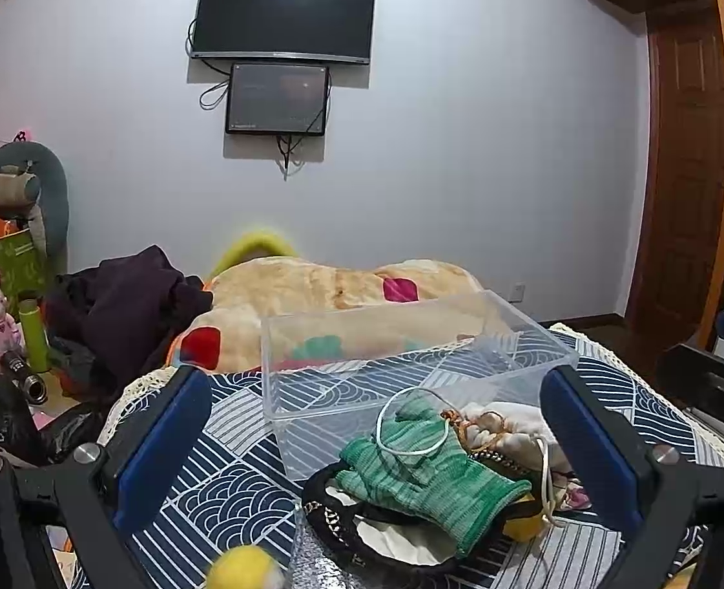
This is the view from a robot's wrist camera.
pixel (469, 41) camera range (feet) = 5
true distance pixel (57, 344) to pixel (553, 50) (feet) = 8
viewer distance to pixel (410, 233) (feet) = 6
